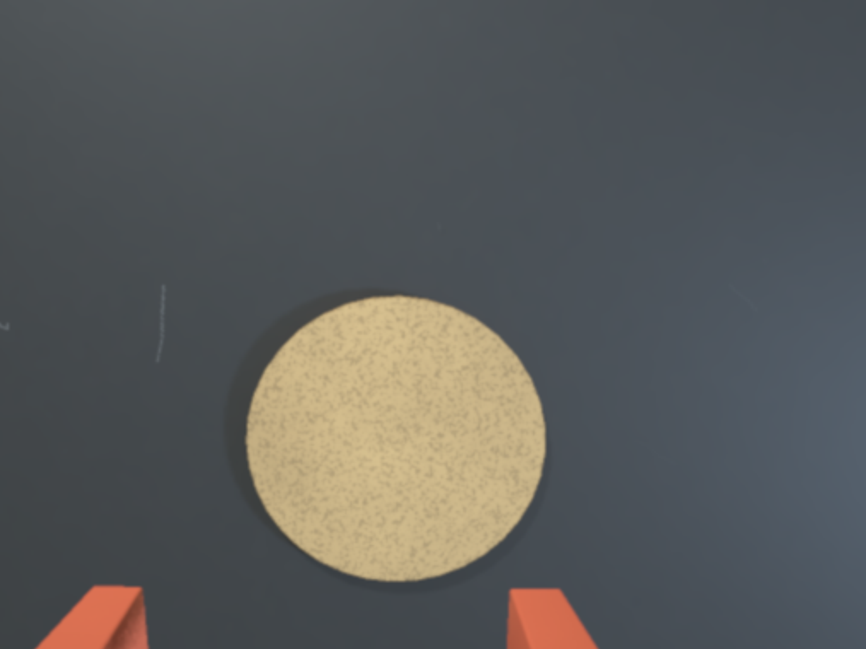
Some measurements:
How much should the end effector move right or left, up or down, and forward or back to get to the coaster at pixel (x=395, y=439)? I'd say 16 mm right, 9 mm up and 95 mm forward.
left or right for the spot at pixel (x=460, y=238) I'm going with right.
How far is the spot at pixel (x=460, y=238) from where the picture was taken? Its depth is about 207 mm.
How far are the tips of the gripper jaws from the spot at pixel (x=228, y=455)? I estimate 109 mm.
sideways + vertical offset from gripper axis to the spot at pixel (x=639, y=417) Shift 97 mm right and 16 mm up.
